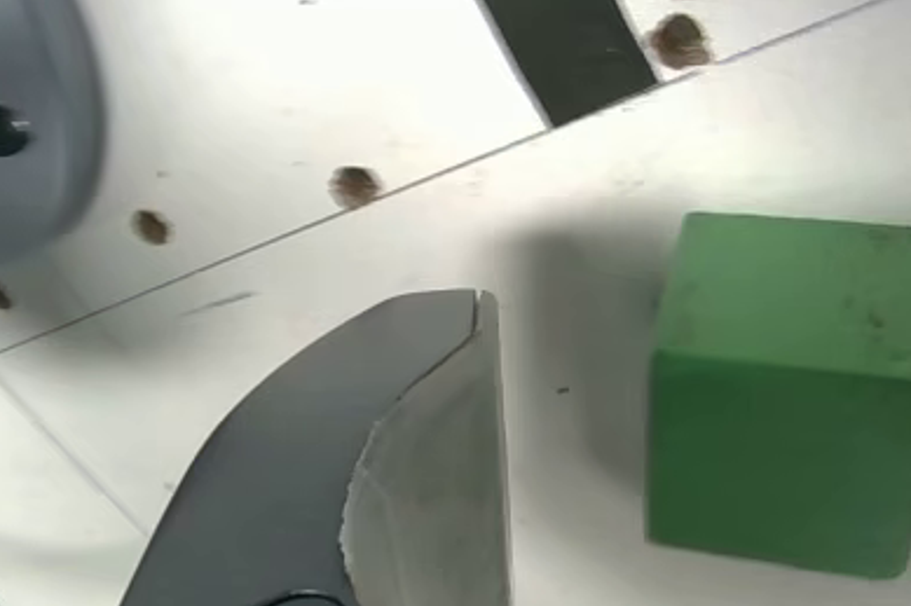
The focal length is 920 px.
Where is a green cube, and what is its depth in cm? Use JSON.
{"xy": [802, 394], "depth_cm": 12.2}
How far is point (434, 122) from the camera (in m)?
0.16
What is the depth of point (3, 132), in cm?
16.7
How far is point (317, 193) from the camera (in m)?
0.17
